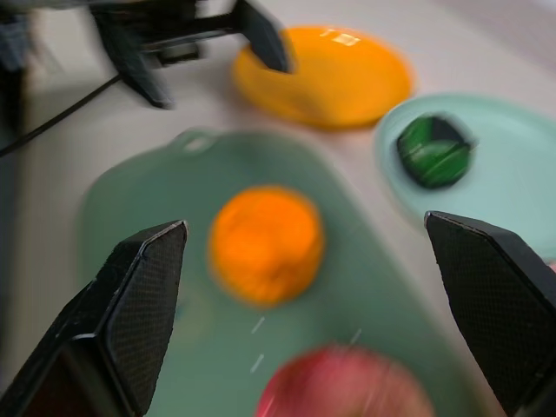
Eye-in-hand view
Farther one, the spot at pixel (504, 285) or the spot at pixel (321, 377)?
Answer:
spot at pixel (321, 377)
Farther one, the spot at pixel (460, 280) or the spot at pixel (359, 378)?
Answer:
spot at pixel (359, 378)
Farther one, the spot at pixel (427, 167) or the spot at pixel (519, 397)?
Answer:
spot at pixel (427, 167)
The spot at pixel (485, 358) — depth in cm? Just the number.
Answer:
7.3
